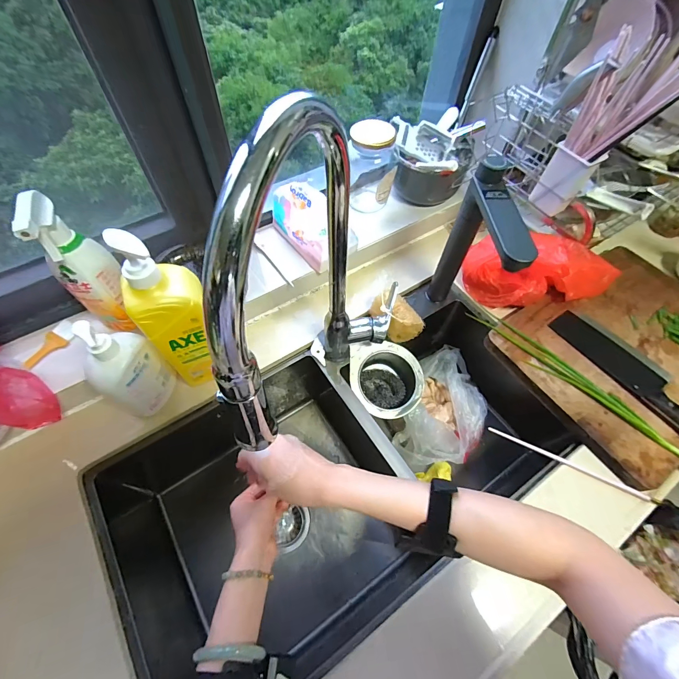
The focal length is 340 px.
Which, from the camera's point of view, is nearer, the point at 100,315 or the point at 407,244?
the point at 100,315

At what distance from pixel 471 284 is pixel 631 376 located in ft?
0.967

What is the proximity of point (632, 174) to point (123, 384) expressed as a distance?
96.6cm

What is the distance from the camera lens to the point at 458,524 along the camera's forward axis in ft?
1.002

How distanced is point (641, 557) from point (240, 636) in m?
0.581

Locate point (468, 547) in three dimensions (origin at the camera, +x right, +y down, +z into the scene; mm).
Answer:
(114, 184, 304)

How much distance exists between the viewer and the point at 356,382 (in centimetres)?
60.4

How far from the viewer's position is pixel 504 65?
0.664 meters

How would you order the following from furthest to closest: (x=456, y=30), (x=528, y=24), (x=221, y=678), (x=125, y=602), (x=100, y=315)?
(x=456, y=30) > (x=528, y=24) > (x=100, y=315) > (x=125, y=602) > (x=221, y=678)

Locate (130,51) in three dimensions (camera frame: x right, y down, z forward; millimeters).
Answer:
(-248, -342, 407)

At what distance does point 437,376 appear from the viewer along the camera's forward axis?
2.466 feet

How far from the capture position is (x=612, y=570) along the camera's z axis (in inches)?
10.14

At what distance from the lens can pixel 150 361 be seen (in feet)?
1.595

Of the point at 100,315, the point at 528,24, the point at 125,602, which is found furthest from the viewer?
the point at 528,24

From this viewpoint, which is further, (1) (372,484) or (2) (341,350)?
(2) (341,350)

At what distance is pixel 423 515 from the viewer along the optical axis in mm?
315

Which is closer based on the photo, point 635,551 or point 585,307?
point 635,551

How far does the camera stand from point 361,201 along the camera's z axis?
2.508ft

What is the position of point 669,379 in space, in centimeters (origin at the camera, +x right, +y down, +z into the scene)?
(54.5, 6.5, 56.6)

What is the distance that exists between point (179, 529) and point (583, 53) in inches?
42.01

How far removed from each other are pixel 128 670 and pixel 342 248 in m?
0.539

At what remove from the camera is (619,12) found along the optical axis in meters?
0.490

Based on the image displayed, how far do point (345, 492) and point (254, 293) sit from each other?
1.256 feet
